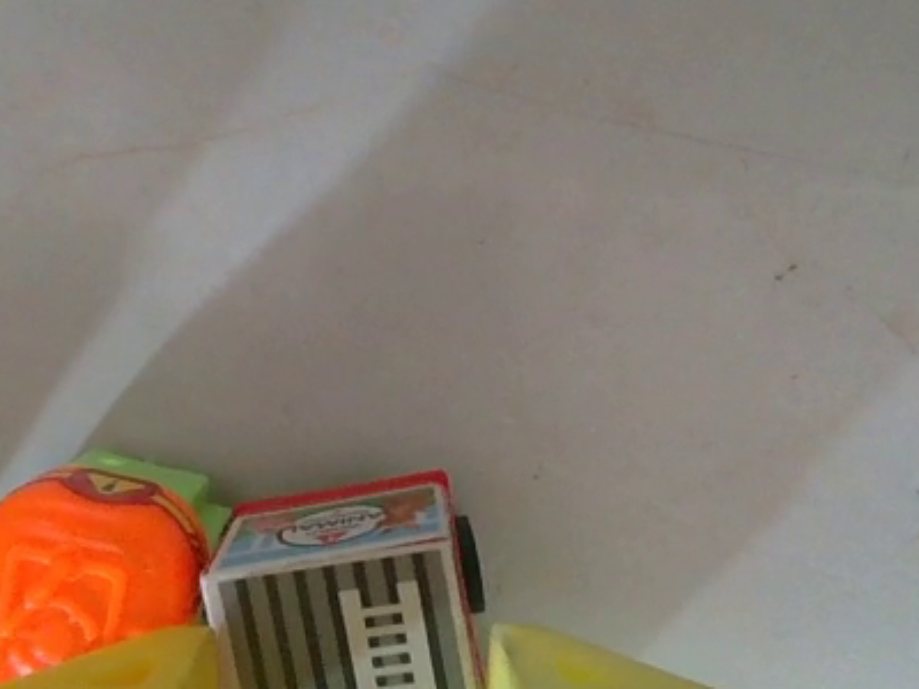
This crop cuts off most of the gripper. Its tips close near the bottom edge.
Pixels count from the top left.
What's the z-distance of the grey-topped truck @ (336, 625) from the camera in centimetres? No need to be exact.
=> That's 9 centimeters.
